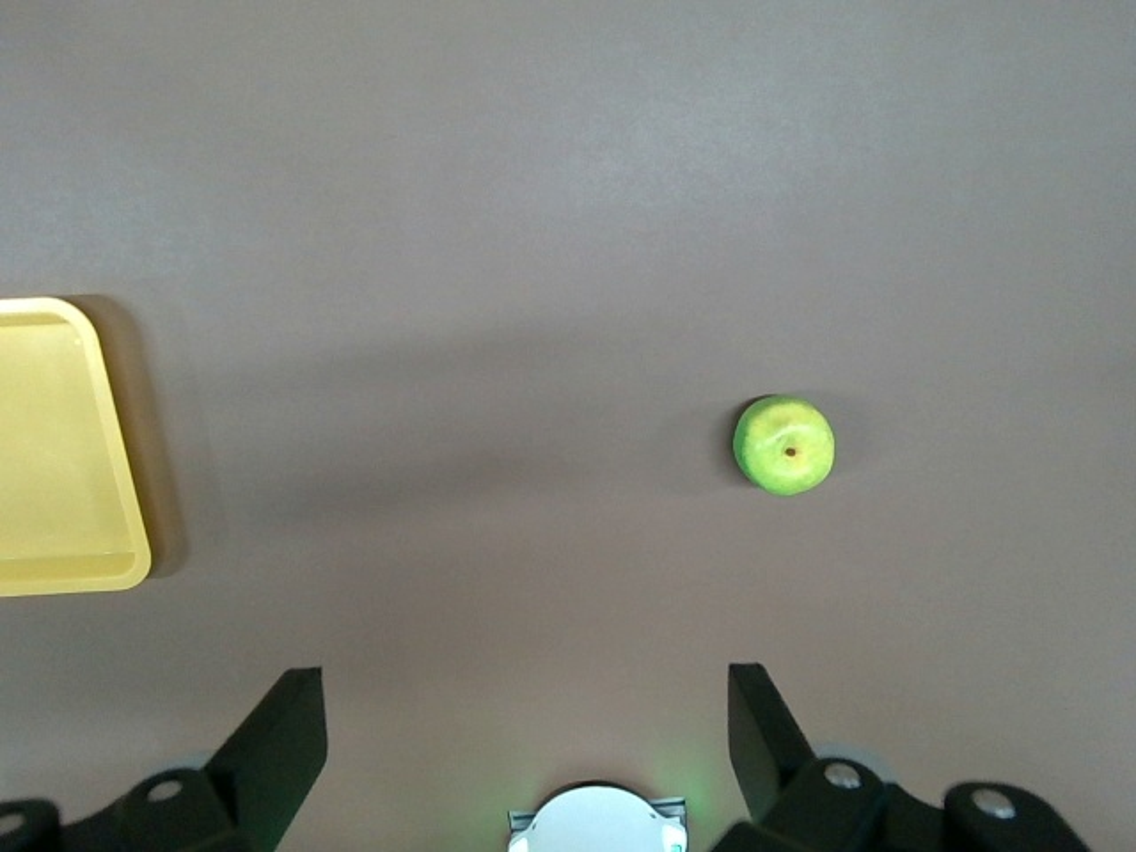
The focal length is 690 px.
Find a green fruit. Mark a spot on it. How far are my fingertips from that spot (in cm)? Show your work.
Where the fingertips would meet: pixel (526, 679), depth ≈ 16.4 cm
Green fruit: pixel (783, 439), depth ≈ 54.3 cm
Ahead = object depth - fingertip depth = 54.3 - 16.4 = 37.9 cm
Right of the fingertips ≈ 17.8 cm
Down from the fingertips ≈ -5.1 cm
Total distance = √(ahead² + right² + down²) = √(37.9² + 17.8² + (-5.1)²) = 42.2 cm
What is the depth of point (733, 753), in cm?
14.7
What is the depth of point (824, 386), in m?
0.593
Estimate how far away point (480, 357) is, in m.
0.587
